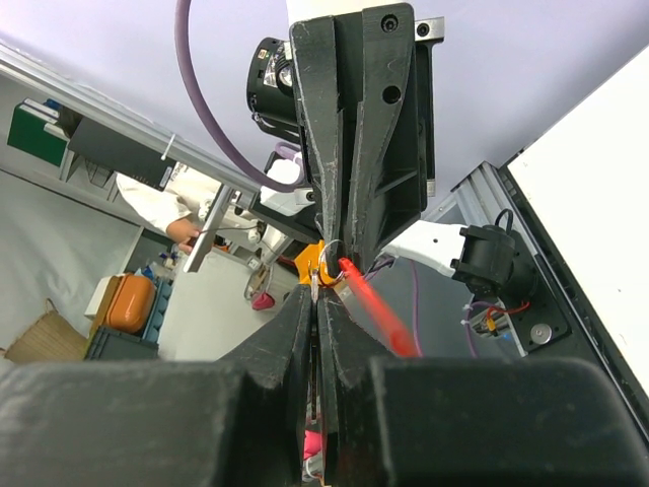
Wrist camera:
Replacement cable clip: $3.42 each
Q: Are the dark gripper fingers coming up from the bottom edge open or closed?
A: They look closed, or very nearly so, with their tips together.
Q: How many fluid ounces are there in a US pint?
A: 16 fluid ounces
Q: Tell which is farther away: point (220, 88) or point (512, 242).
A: point (220, 88)
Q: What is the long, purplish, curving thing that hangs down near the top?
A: It looks like a cable.
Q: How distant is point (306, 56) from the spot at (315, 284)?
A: 10.9 cm
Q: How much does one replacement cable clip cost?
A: One replacement cable clip costs $3.42.
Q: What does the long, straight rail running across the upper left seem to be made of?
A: It looks like it is made of silvery metal.
